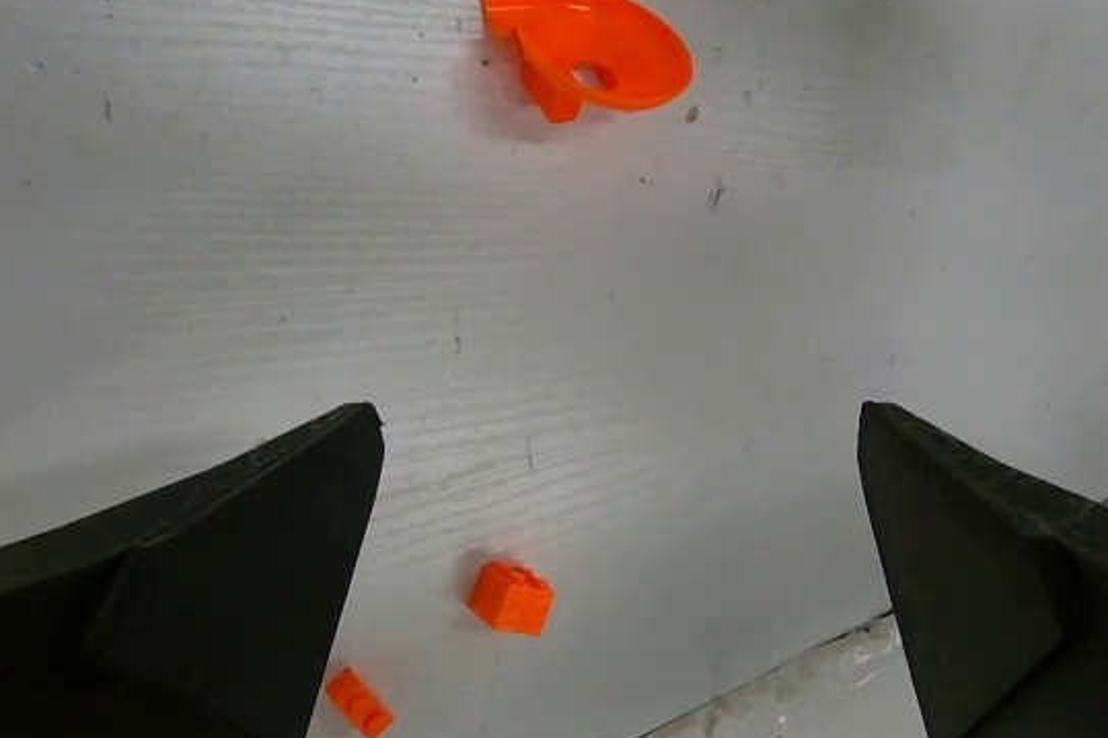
Does the orange lego @ x=512, y=599 measure wider than 0.8 centimetres across? Answer yes or no. yes
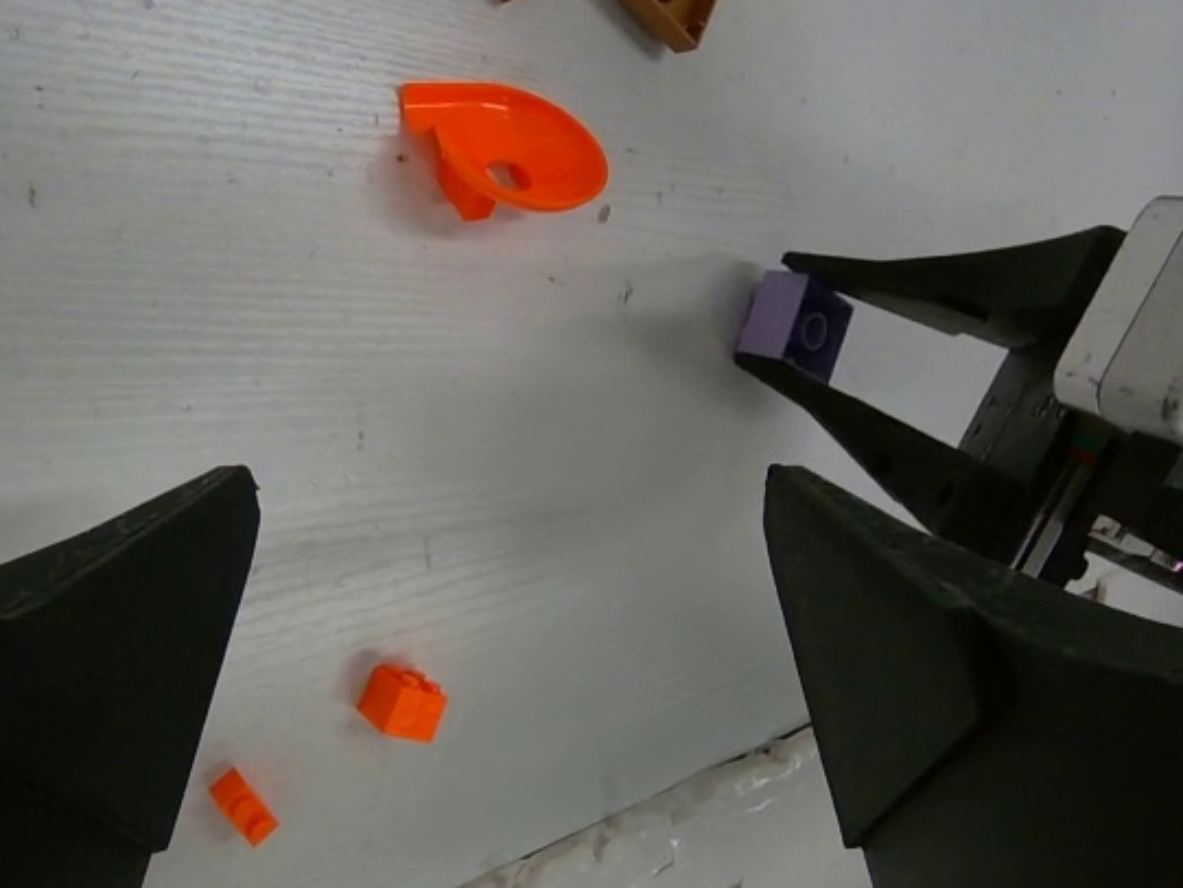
Does the purple brick @ x=797, y=322 measure wider than 2 centimetres across? Answer yes or no. yes
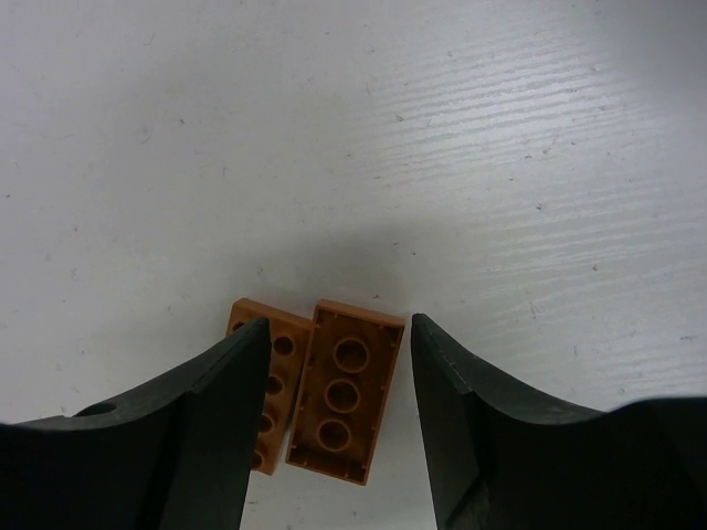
Does the brown lego @ x=355, y=342 measure wider than 7 centimetres across? Answer yes or no. no
